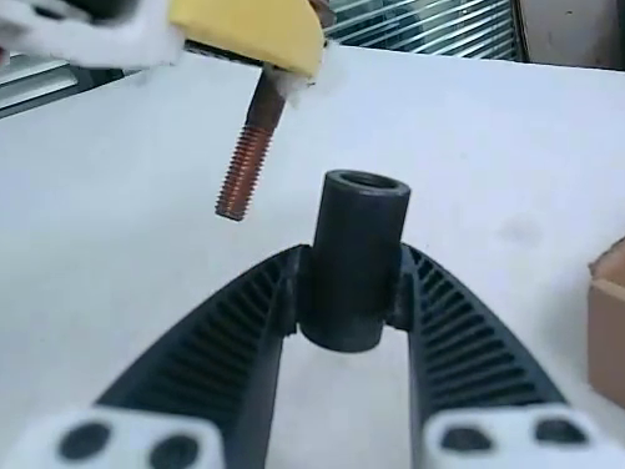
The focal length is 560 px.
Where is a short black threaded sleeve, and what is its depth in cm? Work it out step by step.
Position in the image: (357, 246)
Endpoints: (333, 351), (371, 174)
Span in pixels = sqrt((371 - 333)^2 + (351 - 174)^2) = 181 px
Actual span: about 3.9 cm
Depth = focal length * actual span / span in pixels = 560 * 3.9 / 181 = 12.1 cm
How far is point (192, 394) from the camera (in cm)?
8.4
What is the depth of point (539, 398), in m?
0.083
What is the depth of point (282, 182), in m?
0.336
